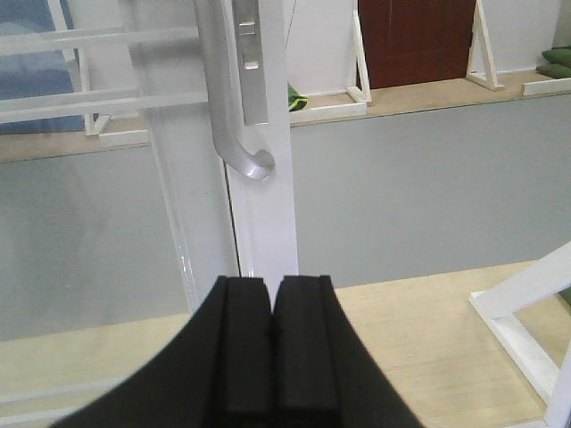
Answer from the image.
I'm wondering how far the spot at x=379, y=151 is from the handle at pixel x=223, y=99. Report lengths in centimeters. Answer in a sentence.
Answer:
From the handle at pixel x=223, y=99 to the spot at x=379, y=151 it is 203.5 cm.
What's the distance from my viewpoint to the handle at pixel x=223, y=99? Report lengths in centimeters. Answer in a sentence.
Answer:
In this image, the depth of the handle at pixel x=223, y=99 is roughly 41.9 cm.
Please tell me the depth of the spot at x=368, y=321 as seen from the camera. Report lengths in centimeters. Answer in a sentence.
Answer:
In camera coordinates, the spot at x=368, y=321 has a depth of 126.4 cm.
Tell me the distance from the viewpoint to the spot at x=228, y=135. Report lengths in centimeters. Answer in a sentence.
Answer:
The camera sees the spot at x=228, y=135 at a depth of 43.6 cm.
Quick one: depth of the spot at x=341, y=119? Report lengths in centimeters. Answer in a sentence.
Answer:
The spot at x=341, y=119 is at a depth of 283.3 cm.
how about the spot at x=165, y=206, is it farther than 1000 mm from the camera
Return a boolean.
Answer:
False
